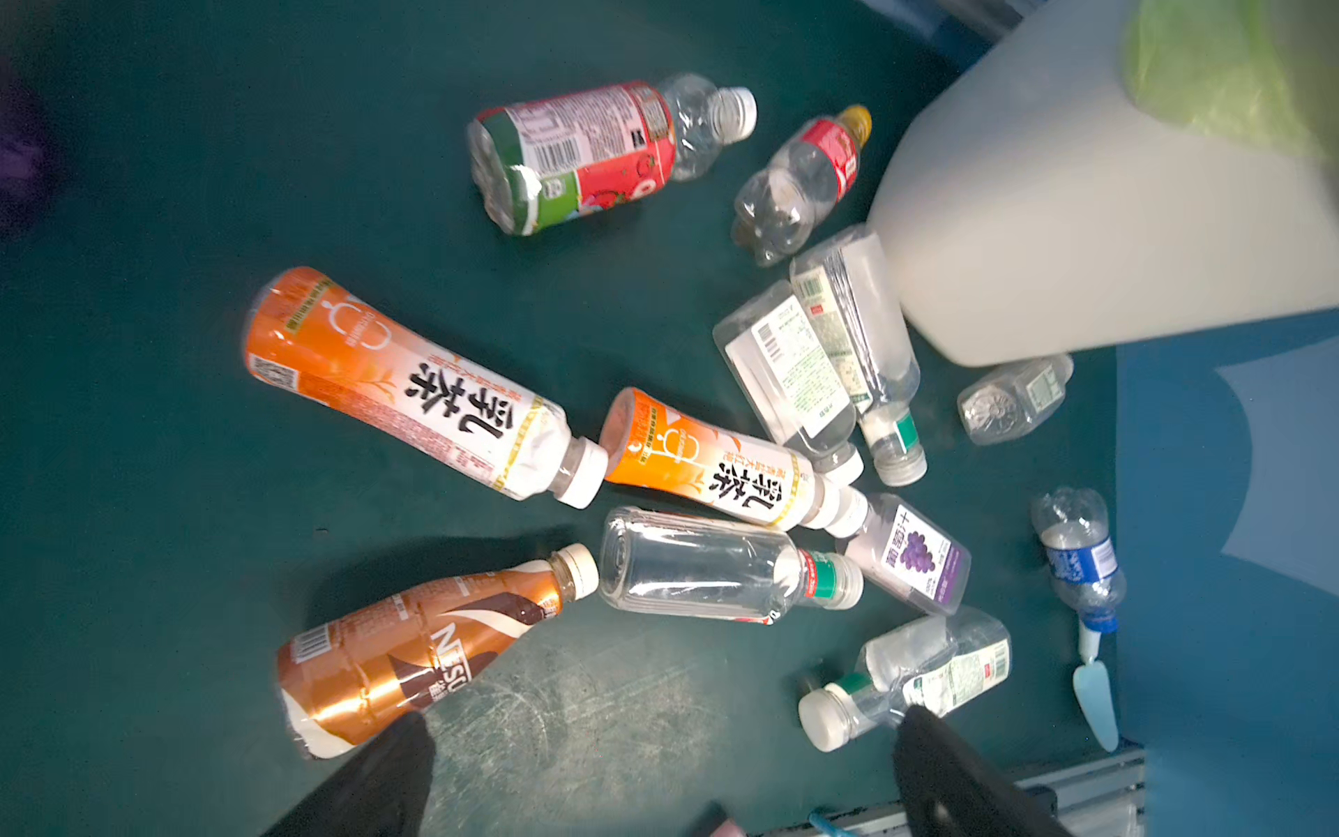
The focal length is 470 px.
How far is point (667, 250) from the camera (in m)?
0.36
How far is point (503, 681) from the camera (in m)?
0.30
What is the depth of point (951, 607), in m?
0.42
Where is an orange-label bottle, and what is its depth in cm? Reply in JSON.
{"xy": [405, 391], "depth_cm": 23.9}
